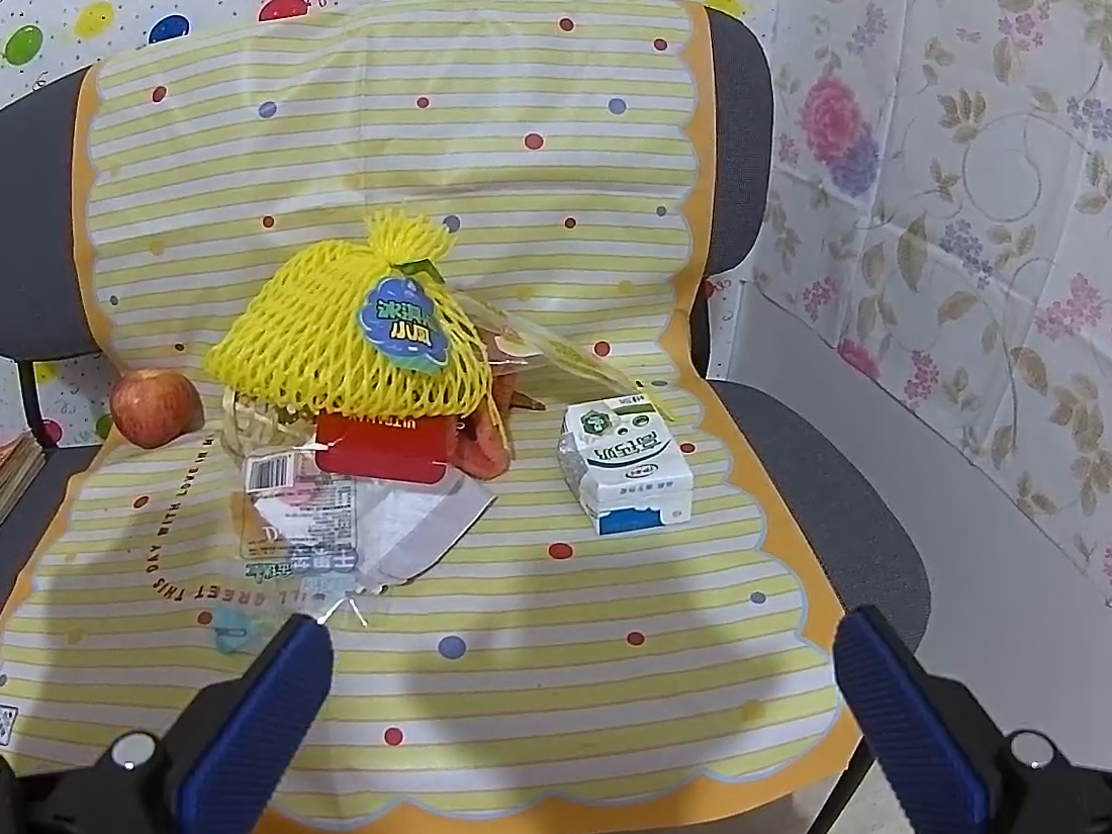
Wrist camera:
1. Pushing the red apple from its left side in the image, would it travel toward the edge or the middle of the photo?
the middle
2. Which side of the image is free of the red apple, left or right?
right
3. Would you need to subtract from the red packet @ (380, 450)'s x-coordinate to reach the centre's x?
no
